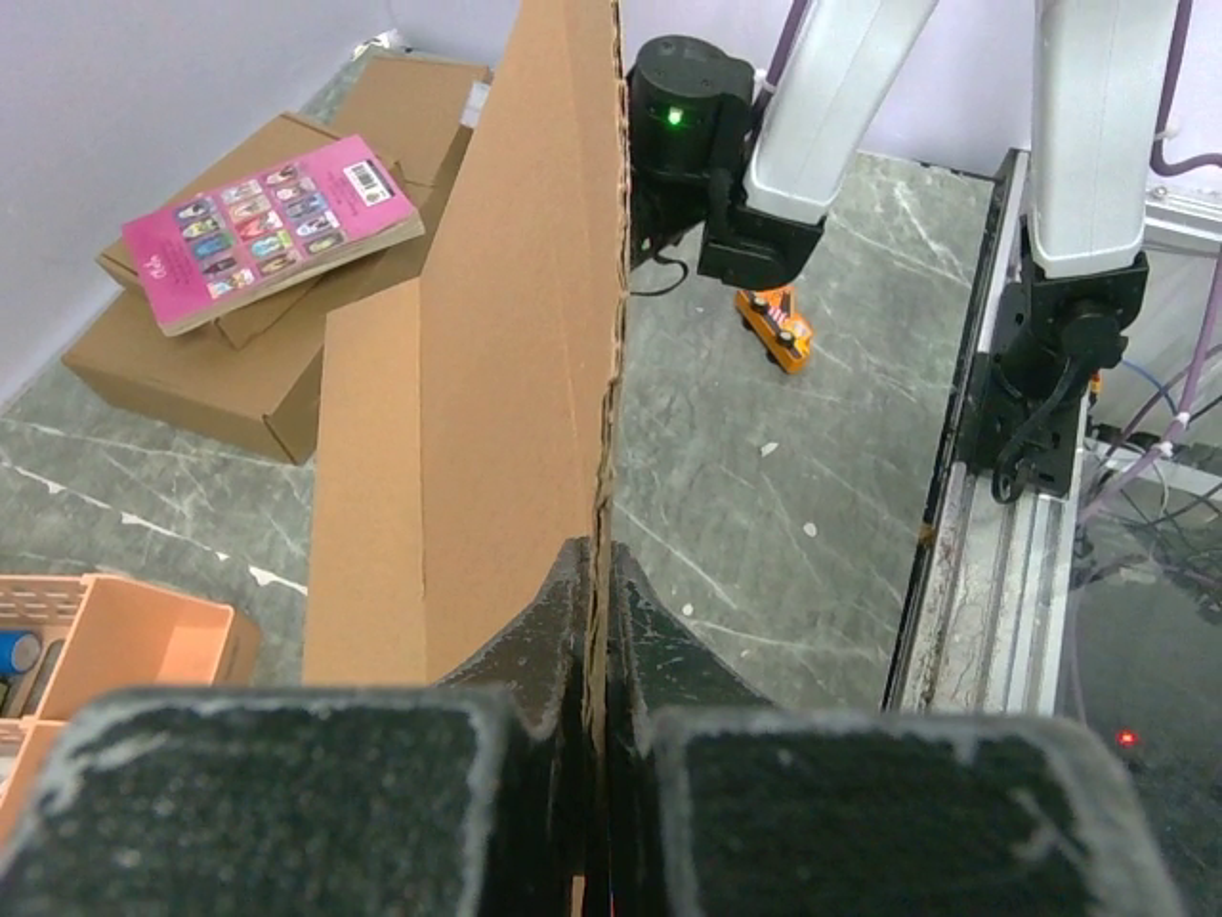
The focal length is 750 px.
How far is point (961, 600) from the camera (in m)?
0.499
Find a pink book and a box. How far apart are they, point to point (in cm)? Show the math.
Pink book: pixel (222, 249), depth: about 54.7 cm
Box: pixel (252, 396), depth: about 52.6 cm
Difference across the image: about 11.5 cm
Depth difference = 54.7 - 52.6 = 2.1 cm
Straight-line distance = sqrt(difference across the image^2 + depth difference^2) = sqrt(11.5^2 + 2.1^2) = 11.7 cm
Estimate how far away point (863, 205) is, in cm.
70.0
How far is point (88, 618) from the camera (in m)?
0.422
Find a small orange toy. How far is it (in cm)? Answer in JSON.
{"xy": [770, 314], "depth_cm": 60.4}
